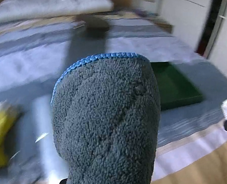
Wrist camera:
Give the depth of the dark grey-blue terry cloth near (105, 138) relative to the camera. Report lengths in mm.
I'd estimate 63 mm.
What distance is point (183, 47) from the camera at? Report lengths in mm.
Its depth is about 757 mm.
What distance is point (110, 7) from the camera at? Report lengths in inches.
43.3 in or so.
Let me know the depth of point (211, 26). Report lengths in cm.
Looks like 119.7 cm.
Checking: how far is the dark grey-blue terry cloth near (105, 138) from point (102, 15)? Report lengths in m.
I get 1.222 m.
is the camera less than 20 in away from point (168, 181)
yes
